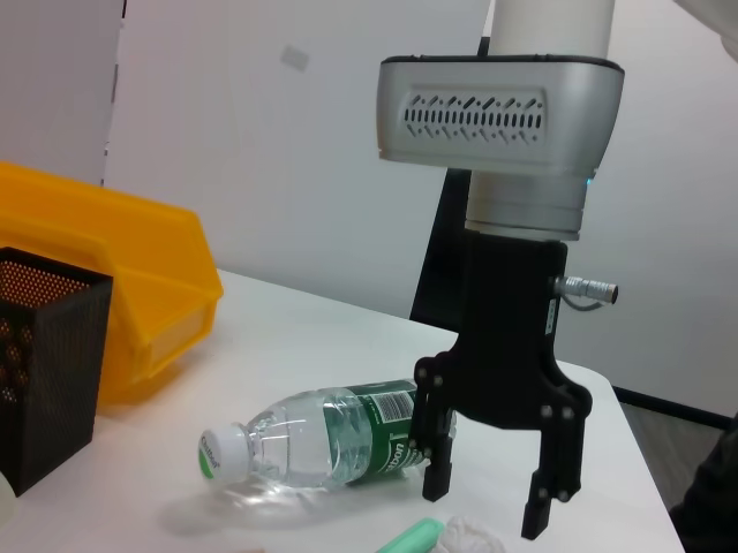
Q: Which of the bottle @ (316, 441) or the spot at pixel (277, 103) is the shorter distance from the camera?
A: the bottle @ (316, 441)
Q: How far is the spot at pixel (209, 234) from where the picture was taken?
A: 85 cm
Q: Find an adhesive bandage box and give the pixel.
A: not in view
